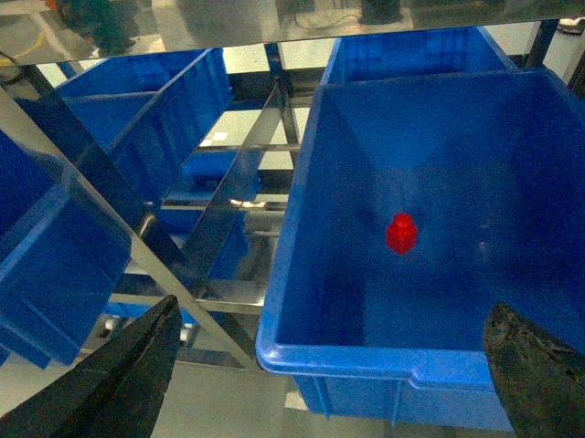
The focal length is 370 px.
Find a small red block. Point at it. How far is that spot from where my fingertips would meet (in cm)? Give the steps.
Where the fingertips would meet: at (331, 308), depth ≈ 10.1 cm
Small red block: at (401, 233), depth ≈ 51.4 cm
Ahead = object depth - fingertip depth = 51.4 - 10.1 = 41.3 cm
Right of the fingertips ≈ 13.5 cm
Down from the fingertips ≈ -1.3 cm
Total distance = √(ahead² + right² + down²) = √(41.3² + 13.5² + (-1.3)²) = 43.5 cm
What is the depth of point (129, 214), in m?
0.401
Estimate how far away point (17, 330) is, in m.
0.411
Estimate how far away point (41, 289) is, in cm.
43.0
